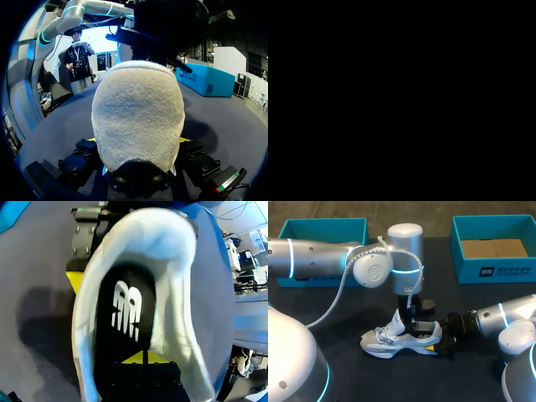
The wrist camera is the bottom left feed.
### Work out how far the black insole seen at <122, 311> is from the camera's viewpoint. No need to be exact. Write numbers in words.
eleven centimetres

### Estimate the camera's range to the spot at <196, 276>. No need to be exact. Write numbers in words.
twenty centimetres

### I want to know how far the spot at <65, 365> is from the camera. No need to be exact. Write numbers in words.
twelve centimetres

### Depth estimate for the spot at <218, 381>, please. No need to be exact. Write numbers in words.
twenty-one centimetres

